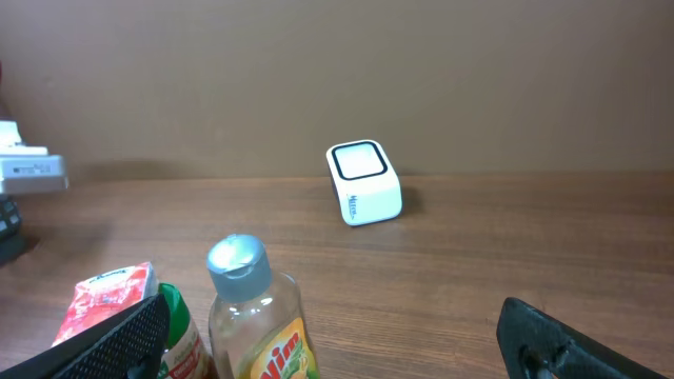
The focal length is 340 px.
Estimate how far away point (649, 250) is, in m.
0.37
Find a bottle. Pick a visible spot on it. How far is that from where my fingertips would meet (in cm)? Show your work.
Where the fingertips would meet: pixel (332, 314), depth ~ 9.5 cm
Bottle: pixel (260, 342), depth ~ 18.6 cm
Ahead = object depth - fingertip depth = 18.6 - 9.5 = 9.1 cm
Right of the fingertips ~ -4.0 cm
Down from the fingertips ~ 4.9 cm
Distance = sqrt(ahead**2 + right**2 + down**2) = sqrt(9.1**2 + (-4.0)**2 + 4.9**2) = 11.1 cm
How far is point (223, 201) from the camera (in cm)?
64.2
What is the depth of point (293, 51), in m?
0.58
